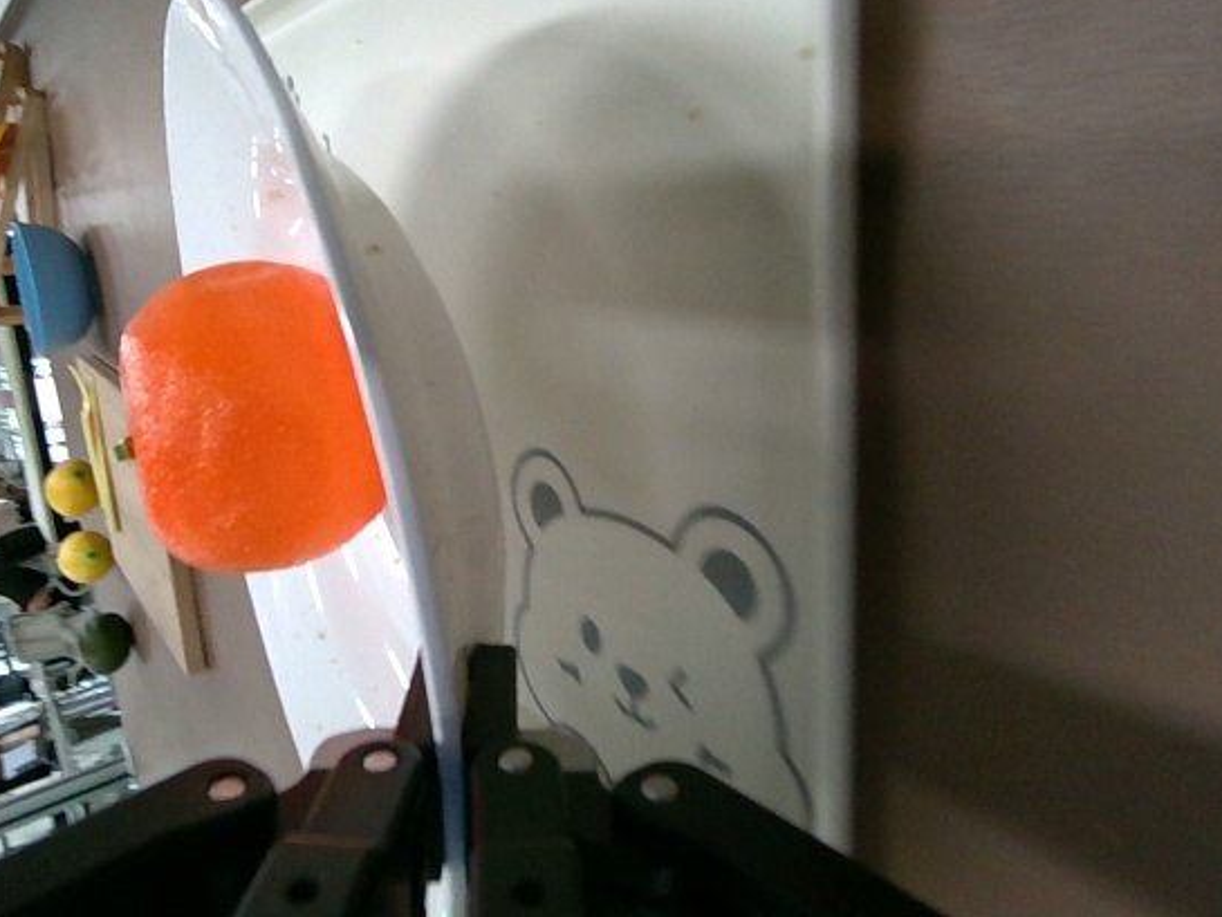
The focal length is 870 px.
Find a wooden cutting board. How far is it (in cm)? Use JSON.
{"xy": [158, 579], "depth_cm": 76.8}
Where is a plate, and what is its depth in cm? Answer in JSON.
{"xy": [413, 586], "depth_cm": 12.3}
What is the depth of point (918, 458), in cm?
15.1
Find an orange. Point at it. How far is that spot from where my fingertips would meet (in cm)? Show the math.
Where the fingertips would meet: pixel (473, 698), depth ≈ 16.4 cm
Orange: pixel (252, 451), depth ≈ 17.1 cm
Forward = object depth - fingertip depth = 17.1 - 16.4 = 0.7 cm
Right of the fingertips ≈ -4.4 cm
Down from the fingertips ≈ -4.6 cm
Straight-line distance = √(forward² + right² + down²) = √(0.7² + (-4.4)² + (-4.6)²) = 6.4 cm
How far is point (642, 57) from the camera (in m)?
0.182
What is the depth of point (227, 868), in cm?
10.5
